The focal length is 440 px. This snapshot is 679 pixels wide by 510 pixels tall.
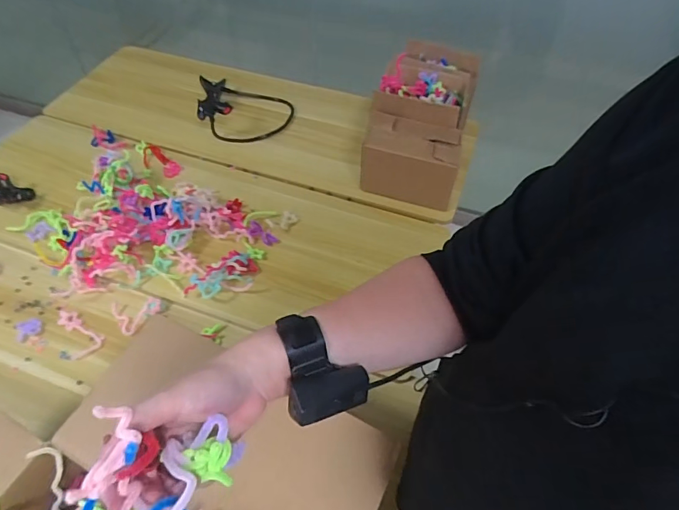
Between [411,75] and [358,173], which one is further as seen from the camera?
[358,173]

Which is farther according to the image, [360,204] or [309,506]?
[360,204]

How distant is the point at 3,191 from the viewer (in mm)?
1122

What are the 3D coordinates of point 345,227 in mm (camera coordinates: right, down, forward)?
(15, -70, 1087)

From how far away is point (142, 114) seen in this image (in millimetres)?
1500

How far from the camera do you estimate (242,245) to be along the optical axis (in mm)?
1041

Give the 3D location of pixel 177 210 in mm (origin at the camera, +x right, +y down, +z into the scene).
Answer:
(-373, -102, 1005)

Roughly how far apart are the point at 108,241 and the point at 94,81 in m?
0.952

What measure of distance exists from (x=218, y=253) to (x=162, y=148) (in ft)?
1.600

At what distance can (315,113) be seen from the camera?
54.92 inches

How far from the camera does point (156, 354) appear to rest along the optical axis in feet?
2.079

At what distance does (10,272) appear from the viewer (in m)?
1.032

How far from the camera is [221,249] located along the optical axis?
103.6 centimetres

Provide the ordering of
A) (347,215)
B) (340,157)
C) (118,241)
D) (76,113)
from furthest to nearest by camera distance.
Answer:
(76,113) → (340,157) → (347,215) → (118,241)

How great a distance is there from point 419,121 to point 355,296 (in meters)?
0.682

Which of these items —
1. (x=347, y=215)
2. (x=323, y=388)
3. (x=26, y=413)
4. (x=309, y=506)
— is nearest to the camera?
(x=323, y=388)

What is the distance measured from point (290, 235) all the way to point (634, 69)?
4.846 feet

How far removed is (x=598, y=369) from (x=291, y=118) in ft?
4.135

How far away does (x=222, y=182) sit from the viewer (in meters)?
1.197

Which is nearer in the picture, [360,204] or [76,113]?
[360,204]

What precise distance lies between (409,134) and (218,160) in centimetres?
57.9

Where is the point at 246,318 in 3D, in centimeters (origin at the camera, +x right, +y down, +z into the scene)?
(-19.9, 13.6, 93.3)

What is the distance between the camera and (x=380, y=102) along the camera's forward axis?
99.9 cm
